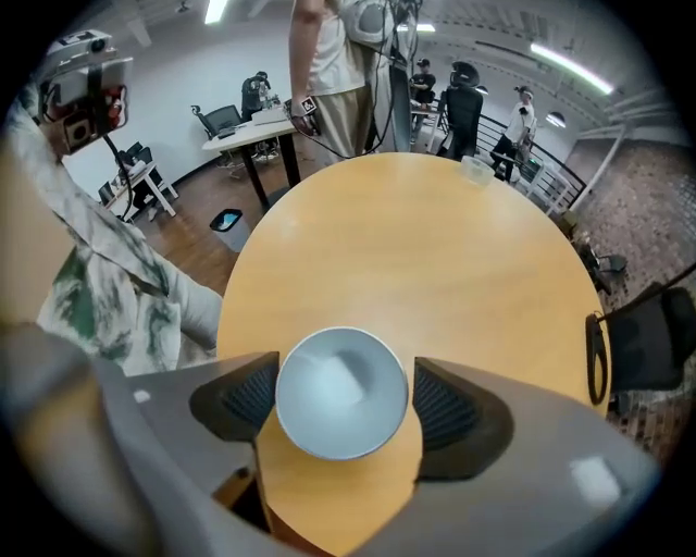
Input: At what distance from the camera does the spot at <473, 322> appear?
A: 4.6 cm B: 36.8 cm C: 9.2 cm D: 18.4 cm
Output: D
Input: Is the spot at <393, 194> less than 50 cm from the camera?
A: Yes B: No
Output: A
Input: In three-dimensional space, how far apart are the spot at <225, 215> and the spot at <393, 194>?
A: 127.0 cm B: 86.1 cm
Output: A
